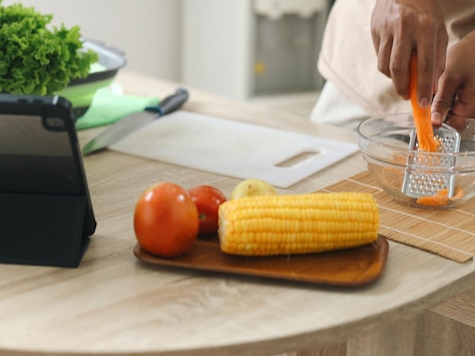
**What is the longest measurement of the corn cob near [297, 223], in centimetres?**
around 17.0 centimetres

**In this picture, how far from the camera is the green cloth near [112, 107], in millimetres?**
around 2036 millimetres

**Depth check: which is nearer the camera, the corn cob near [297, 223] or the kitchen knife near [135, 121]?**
the corn cob

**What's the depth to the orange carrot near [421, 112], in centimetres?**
around 164.3 centimetres

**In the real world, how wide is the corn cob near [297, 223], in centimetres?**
around 6.3 centimetres

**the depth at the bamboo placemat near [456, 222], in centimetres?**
around 154.9 centimetres

